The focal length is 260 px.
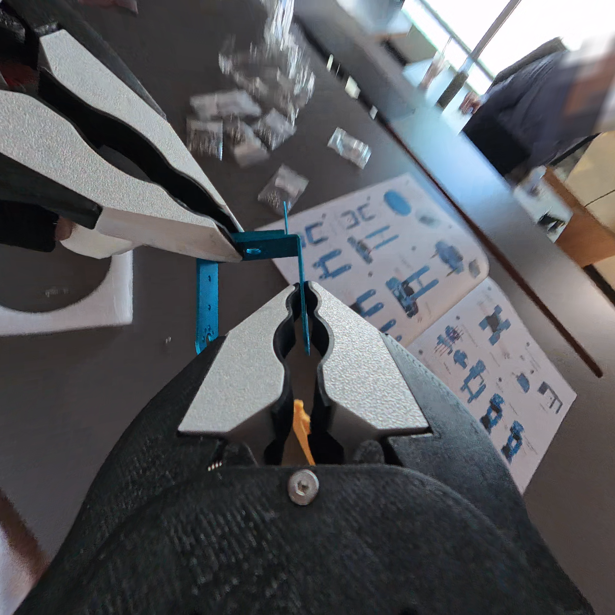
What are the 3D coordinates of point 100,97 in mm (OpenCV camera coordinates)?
(-80, -82, 100)

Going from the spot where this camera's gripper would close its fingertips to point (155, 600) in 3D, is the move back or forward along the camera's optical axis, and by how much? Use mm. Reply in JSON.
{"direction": "back", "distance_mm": 115}

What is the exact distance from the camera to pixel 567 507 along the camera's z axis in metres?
0.31

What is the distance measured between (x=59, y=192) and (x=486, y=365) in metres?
0.42

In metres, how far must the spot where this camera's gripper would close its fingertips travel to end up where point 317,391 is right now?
0.09

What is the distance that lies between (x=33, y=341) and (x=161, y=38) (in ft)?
1.32

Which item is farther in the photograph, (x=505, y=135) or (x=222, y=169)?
(x=505, y=135)

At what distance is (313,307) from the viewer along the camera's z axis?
0.392 ft

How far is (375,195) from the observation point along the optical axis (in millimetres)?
373

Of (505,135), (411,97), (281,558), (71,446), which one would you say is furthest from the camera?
(505,135)

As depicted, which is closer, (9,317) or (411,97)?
(9,317)

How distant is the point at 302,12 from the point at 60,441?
27.83 inches

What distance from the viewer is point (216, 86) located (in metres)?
0.34

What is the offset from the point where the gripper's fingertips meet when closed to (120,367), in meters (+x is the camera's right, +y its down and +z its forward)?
(-0.152, 0.062, 0.058)

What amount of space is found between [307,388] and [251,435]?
19.4cm

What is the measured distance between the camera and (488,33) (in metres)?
2.36

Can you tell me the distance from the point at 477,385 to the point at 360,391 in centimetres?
32.6

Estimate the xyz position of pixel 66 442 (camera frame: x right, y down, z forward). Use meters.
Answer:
(-0.175, 0.098, 0.187)

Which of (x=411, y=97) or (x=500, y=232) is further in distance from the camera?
(x=411, y=97)

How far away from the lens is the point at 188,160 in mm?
123

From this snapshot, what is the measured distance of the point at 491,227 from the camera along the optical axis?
44.2cm

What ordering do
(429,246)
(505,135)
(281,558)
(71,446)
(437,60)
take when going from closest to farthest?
(281,558) < (71,446) < (429,246) < (505,135) < (437,60)

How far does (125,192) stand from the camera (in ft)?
0.32

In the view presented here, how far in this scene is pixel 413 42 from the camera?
2.16 metres

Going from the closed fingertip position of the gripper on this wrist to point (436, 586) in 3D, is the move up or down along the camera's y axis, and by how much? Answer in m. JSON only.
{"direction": "down", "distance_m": 0.055}

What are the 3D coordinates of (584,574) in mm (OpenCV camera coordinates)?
(310, 299, 289)

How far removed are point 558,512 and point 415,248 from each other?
356 millimetres
